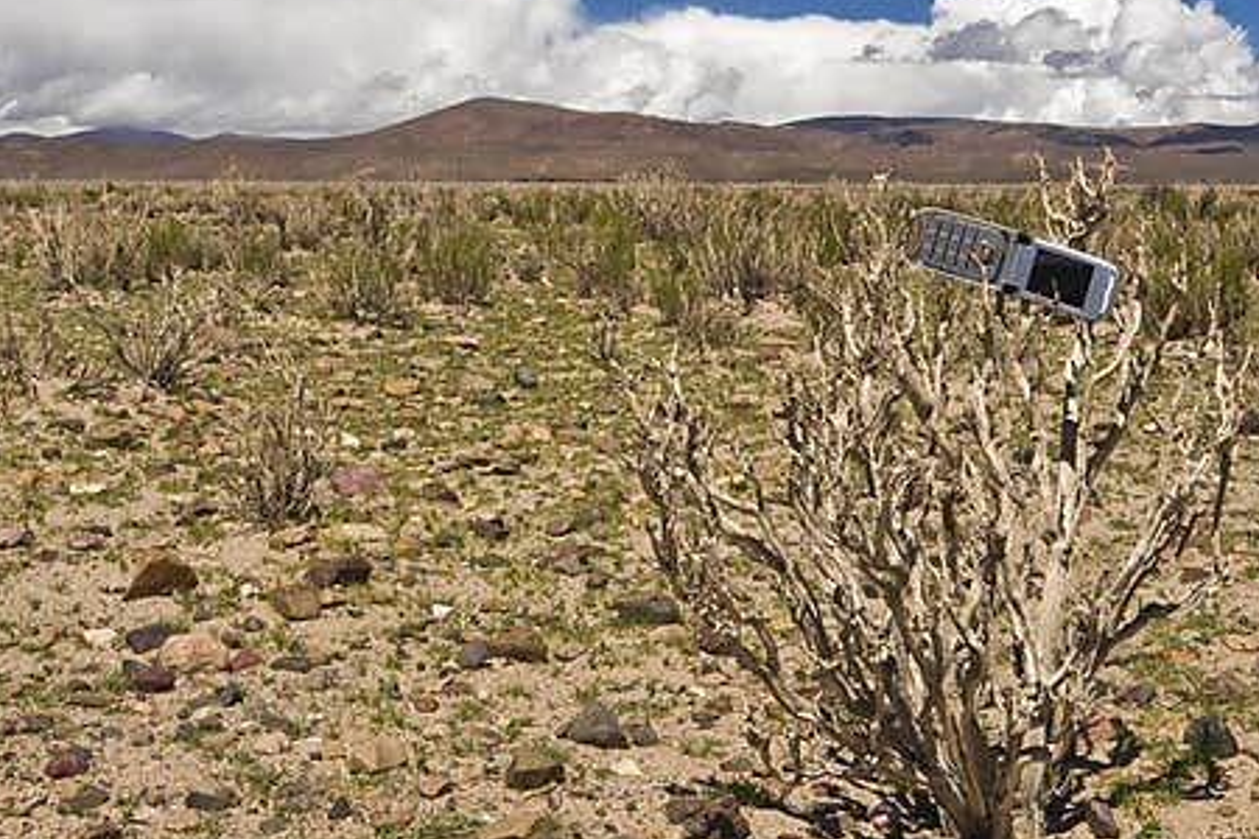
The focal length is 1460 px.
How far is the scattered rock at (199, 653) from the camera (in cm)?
693.0
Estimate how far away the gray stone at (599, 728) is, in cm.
606.2
